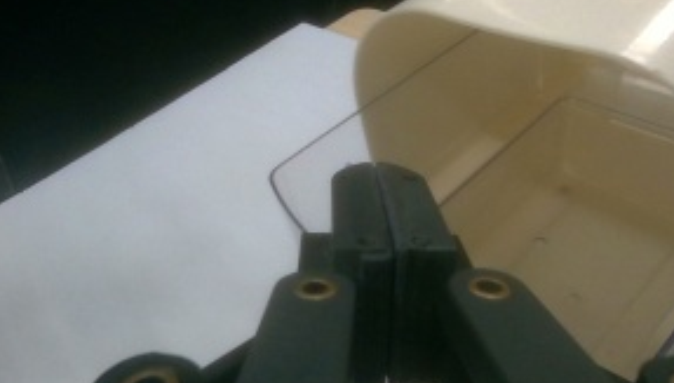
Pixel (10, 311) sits 38.0 cm from the camera.
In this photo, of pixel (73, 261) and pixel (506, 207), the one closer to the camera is pixel (506, 207).
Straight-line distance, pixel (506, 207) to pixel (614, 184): 7.1 cm.
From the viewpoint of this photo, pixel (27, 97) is 82.7 cm away.
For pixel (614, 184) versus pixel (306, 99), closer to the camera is pixel (614, 184).
